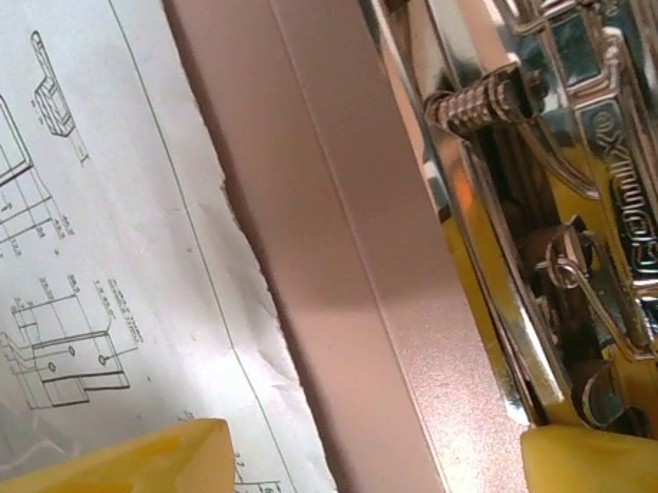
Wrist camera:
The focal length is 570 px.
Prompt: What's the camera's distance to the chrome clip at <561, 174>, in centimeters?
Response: Approx. 7.6 cm.

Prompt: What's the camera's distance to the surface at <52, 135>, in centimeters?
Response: Approx. 14.4 cm.

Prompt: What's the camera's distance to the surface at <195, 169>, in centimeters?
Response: Approx. 11.9 cm.

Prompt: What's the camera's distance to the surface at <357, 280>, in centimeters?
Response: Approx. 10.4 cm.

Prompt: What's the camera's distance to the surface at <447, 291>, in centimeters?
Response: Approx. 9.4 cm.

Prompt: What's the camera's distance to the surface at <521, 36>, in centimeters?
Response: Approx. 7.4 cm.

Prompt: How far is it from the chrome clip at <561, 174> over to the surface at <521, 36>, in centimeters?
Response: Approx. 2.0 cm.

